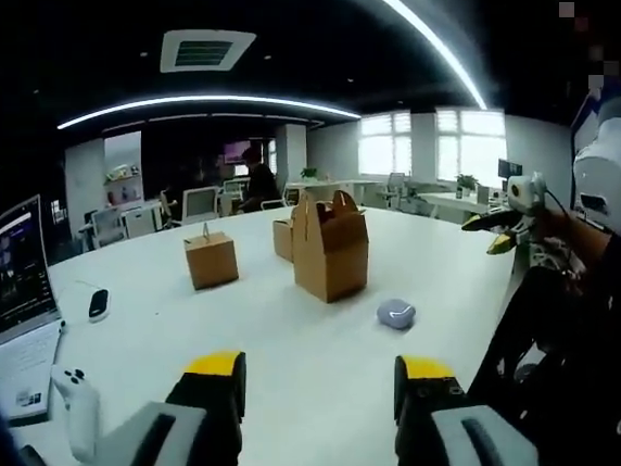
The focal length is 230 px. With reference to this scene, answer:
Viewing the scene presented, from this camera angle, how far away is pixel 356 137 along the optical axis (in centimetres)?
556.3

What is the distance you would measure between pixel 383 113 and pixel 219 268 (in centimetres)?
570.4

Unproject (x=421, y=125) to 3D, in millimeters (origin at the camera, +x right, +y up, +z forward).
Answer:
(2403, 2409, 4209)

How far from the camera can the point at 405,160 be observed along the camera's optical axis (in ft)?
15.396

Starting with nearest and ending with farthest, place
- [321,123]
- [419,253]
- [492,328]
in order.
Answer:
[492,328] < [419,253] < [321,123]

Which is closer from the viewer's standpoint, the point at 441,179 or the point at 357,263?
the point at 357,263

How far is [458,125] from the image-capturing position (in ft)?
11.753

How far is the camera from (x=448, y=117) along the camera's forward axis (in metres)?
3.701

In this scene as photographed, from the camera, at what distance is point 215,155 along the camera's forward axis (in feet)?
16.224

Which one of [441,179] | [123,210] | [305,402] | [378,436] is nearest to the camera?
[378,436]

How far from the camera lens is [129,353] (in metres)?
0.211

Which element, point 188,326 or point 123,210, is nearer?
point 188,326

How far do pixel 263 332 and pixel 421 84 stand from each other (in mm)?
4614

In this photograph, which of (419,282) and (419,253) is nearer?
(419,282)

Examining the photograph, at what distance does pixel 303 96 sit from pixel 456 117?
3236mm

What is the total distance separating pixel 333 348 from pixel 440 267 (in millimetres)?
344

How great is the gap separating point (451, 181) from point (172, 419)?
5003mm

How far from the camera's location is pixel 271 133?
19.904ft

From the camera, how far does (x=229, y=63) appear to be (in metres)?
2.119

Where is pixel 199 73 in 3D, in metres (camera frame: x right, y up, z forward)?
(-1.734, 2.550, 2.635)

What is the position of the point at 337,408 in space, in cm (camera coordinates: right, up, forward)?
(2.4, -16.3, 16.6)

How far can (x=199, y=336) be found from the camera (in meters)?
0.269

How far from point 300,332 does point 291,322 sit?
28 mm
